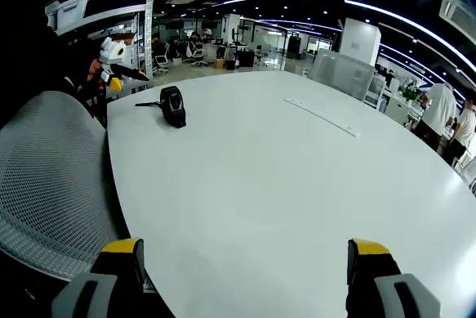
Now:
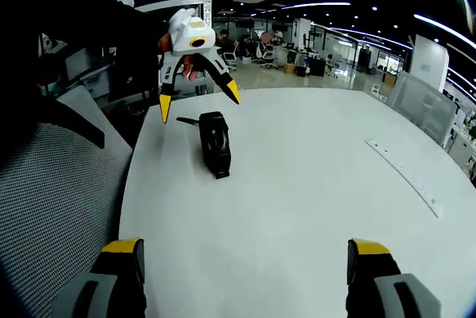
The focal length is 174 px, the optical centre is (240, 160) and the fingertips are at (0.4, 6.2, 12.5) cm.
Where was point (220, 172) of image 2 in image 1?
[180, 123]
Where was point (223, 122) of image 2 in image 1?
[178, 91]
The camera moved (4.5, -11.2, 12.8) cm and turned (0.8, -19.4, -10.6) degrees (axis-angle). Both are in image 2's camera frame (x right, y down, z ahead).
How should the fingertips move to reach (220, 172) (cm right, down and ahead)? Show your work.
In image 1: (180, 123)
Lens distortion: too large to triangulate
Estimated depth ≈ 28.7 cm
Right of the camera = (x - centre x) × depth / focal length = (220 - 240) × 28.7 / 174 = -3.3 cm
Down from the camera = (y - centre y) × depth / focal length = (172 - 160) × 28.7 / 174 = 2.0 cm
From the fingertips = (right, down, depth) - fingertips = (-3.3, 2.0, 28.7) - (0.4, 6.2, 12.5) = (-3.7, -4.2, 16.2) cm
Is that point where the fingertips would close? no
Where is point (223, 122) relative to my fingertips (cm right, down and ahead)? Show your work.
In image 1: (178, 91)
Lens distortion: too large to triangulate
Estimated depth ≈ 27.8 cm
Right of the camera ≈ -2.8 cm
Down from the camera ≈ -6.3 cm
From the fingertips = (right, down, depth) - fingertips = (-2.8, -6.3, 27.8) - (0.4, 6.2, 12.5) = (-3.2, -12.5, 15.3) cm
Is that point where the fingertips would close? no
